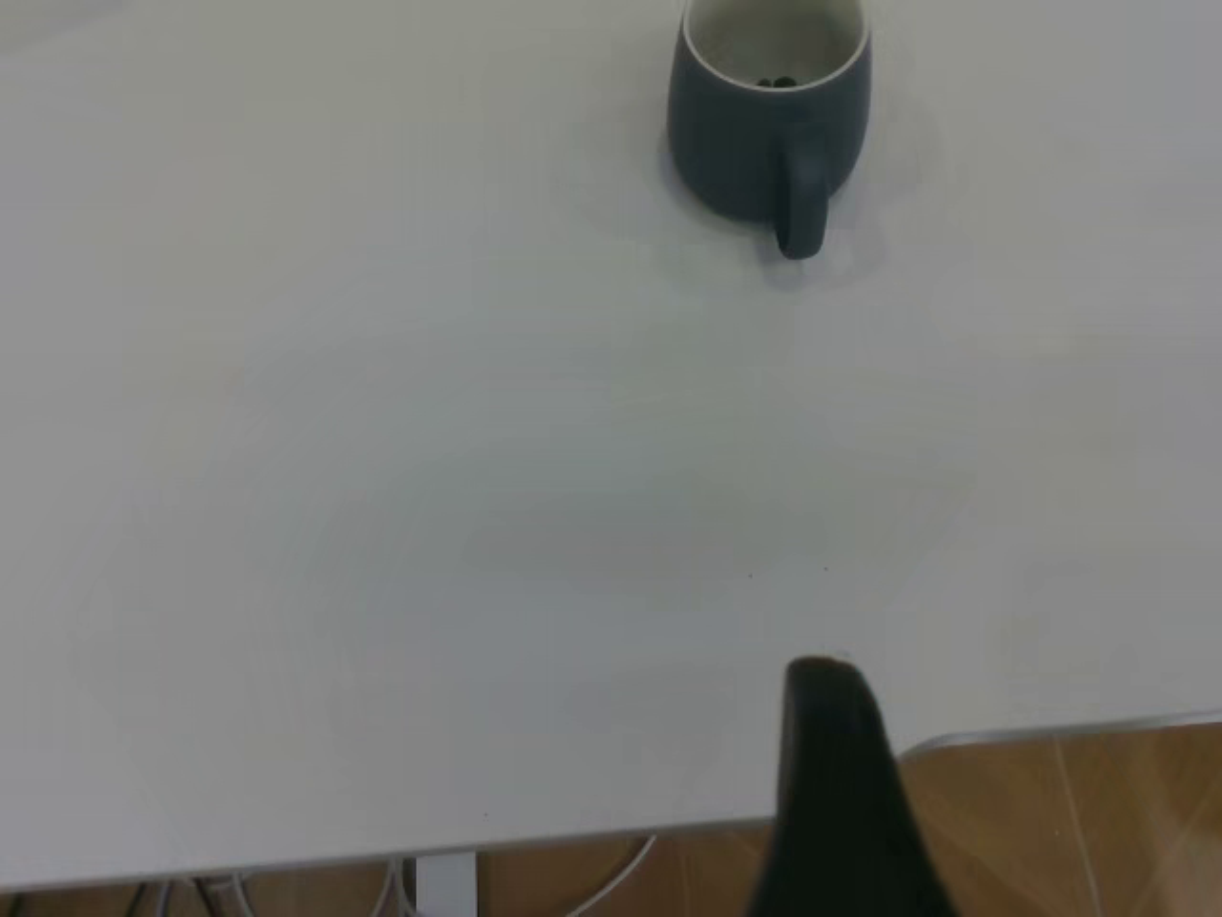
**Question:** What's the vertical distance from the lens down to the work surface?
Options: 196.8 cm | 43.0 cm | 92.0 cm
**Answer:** 43.0 cm

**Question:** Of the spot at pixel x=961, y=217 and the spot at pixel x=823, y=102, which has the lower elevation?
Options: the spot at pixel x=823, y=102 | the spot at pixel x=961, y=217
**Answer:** the spot at pixel x=961, y=217

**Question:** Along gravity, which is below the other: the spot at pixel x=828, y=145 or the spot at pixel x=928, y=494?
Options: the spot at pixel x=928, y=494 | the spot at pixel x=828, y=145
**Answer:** the spot at pixel x=928, y=494

